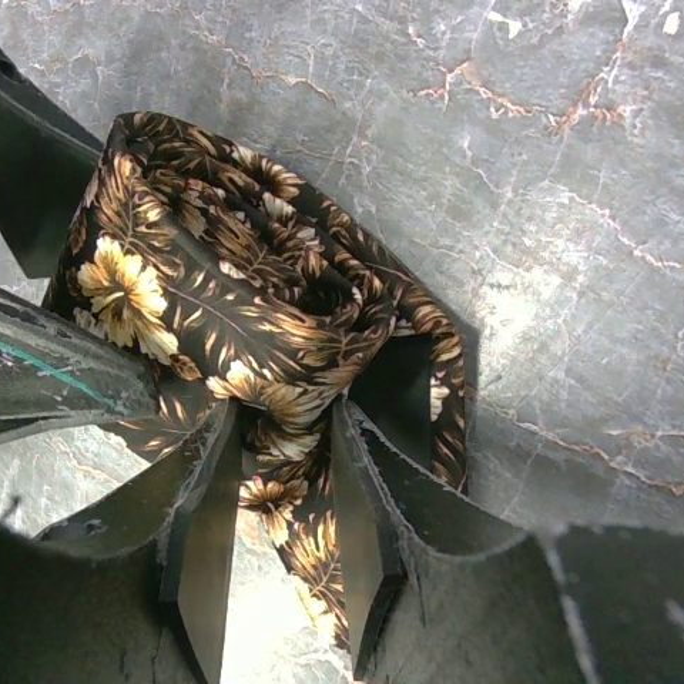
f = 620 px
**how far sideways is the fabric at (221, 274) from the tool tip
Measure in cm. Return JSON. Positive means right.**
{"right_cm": -1.3}

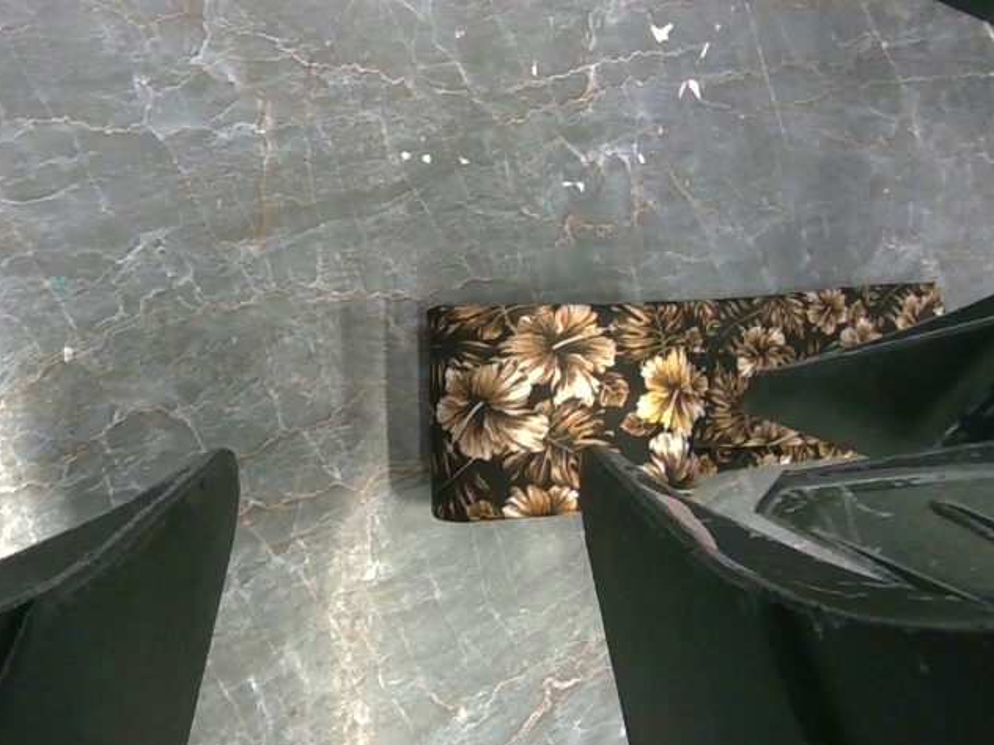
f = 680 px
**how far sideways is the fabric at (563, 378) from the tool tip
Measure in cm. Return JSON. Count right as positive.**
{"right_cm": 4.2}

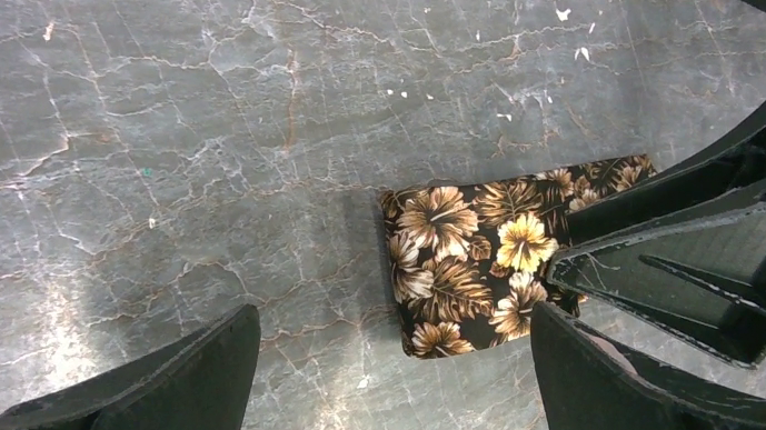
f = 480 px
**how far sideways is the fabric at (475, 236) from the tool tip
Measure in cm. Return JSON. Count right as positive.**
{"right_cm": 3.3}

